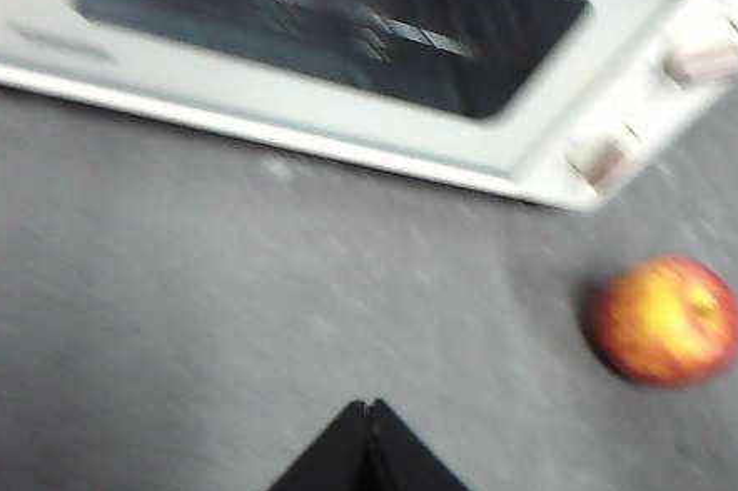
<question>The apple located at column 668, row 318: how wide?
A: 8.4 cm
B: 4.1 cm
C: 17.3 cm</question>
<answer>A</answer>
<question>Work out how far the apple located at column 668, row 318 is from the camera's viewpoint.
A: 162.2 cm
B: 82.6 cm
C: 42.1 cm</question>
<answer>C</answer>
